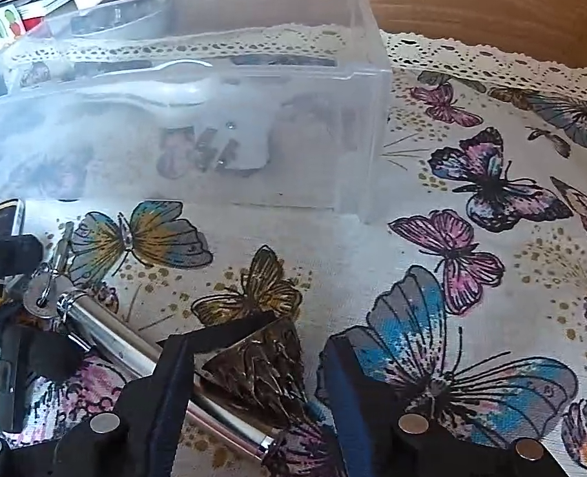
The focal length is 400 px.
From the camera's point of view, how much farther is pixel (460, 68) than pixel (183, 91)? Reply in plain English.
The depth gap between pixel (183, 91) and the farther pixel (460, 68) is 13.8 cm.
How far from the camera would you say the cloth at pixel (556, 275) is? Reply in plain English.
In this image, the depth of the cloth at pixel (556, 275) is roughly 15.1 cm.
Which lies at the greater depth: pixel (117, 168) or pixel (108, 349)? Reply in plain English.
Comparing how far pixel (117, 168) and pixel (108, 349) are from the camera, the farther is pixel (117, 168).
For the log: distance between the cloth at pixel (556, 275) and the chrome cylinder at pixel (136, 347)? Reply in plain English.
The vector from the cloth at pixel (556, 275) to the chrome cylinder at pixel (136, 347) has a length of 17.7 cm.
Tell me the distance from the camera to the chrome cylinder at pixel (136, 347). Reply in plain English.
As far as I can tell, the chrome cylinder at pixel (136, 347) is 13.1 cm from the camera.
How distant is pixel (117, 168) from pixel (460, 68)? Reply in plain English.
A straight line from pixel (460, 68) to pixel (117, 168) would be 26.1 cm long.
